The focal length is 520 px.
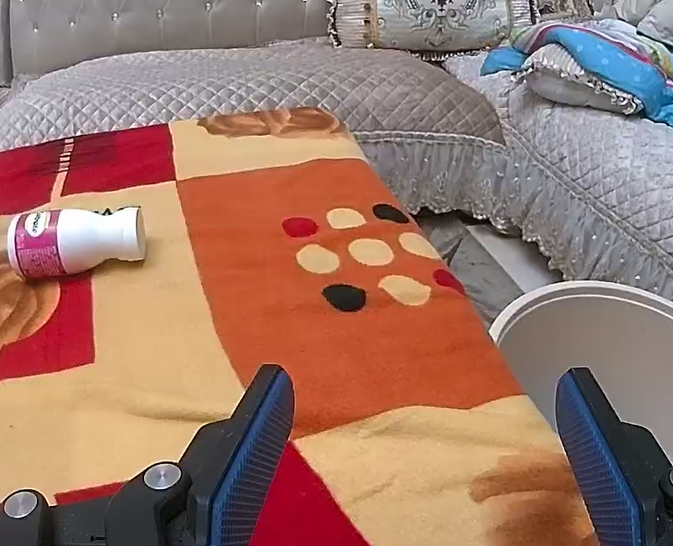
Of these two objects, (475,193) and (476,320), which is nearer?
(476,320)

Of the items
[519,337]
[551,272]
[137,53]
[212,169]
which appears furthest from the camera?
[137,53]

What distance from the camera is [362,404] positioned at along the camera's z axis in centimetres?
27.0

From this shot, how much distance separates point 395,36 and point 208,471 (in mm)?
1569

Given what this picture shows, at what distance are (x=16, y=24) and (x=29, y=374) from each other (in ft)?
5.558

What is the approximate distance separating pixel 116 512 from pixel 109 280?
320 mm

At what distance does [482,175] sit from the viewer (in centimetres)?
127.7

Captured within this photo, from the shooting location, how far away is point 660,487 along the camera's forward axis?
2.70 inches

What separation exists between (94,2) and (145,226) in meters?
1.403

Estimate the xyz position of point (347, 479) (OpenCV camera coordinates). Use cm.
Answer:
(0.3, 9.8, 23.3)

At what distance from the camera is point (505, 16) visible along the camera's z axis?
1.463 m

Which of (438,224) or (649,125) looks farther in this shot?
(438,224)

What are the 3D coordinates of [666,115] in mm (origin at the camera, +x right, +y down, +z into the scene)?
(730, -355, 947)

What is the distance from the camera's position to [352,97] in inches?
45.53

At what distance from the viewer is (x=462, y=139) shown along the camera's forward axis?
3.992 feet

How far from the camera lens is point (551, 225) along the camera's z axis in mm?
1081

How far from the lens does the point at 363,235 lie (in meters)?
0.406

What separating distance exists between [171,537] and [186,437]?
193 millimetres

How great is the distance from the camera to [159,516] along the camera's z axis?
0.240 ft

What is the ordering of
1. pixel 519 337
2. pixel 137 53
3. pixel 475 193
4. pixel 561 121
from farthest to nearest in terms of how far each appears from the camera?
1. pixel 137 53
2. pixel 475 193
3. pixel 561 121
4. pixel 519 337

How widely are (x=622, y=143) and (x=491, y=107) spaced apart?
1.434 ft

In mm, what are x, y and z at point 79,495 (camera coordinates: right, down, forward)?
(-134, 111, 221)
